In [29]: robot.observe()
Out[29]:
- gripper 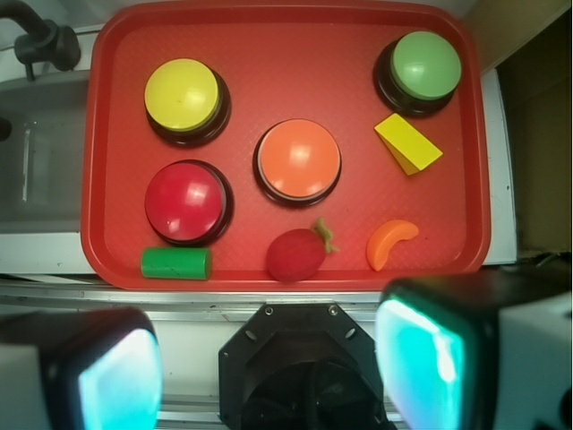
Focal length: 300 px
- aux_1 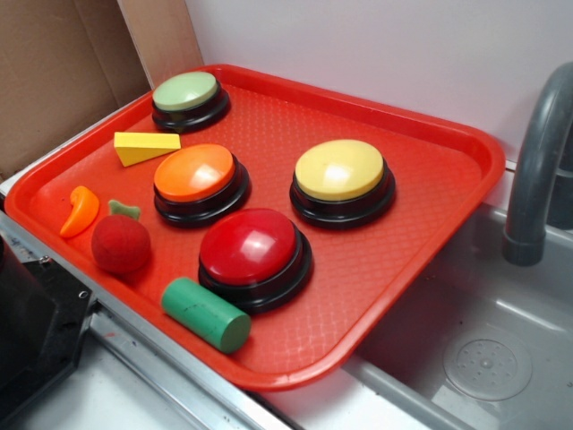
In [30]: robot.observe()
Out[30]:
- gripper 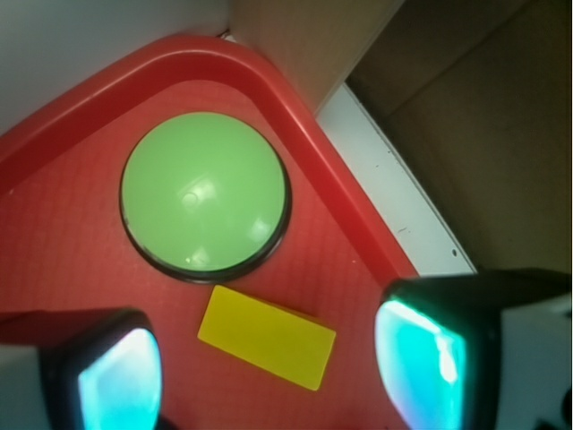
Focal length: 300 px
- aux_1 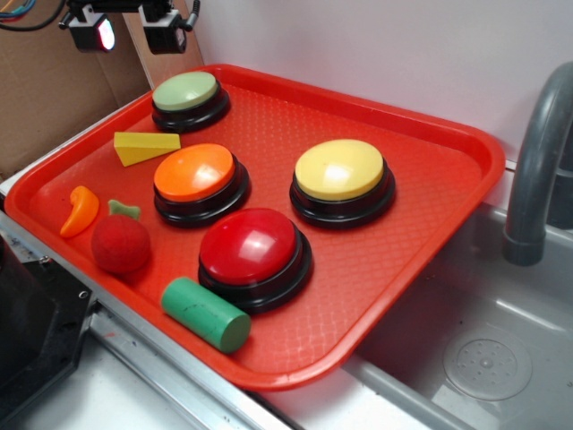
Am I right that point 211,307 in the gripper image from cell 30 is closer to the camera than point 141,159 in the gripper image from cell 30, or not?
No.

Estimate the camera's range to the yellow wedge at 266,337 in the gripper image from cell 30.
Approx. 0.139 m.

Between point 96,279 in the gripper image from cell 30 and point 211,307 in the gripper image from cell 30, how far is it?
Approx. 0.059 m.

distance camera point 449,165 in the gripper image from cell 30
Approx. 0.174 m.

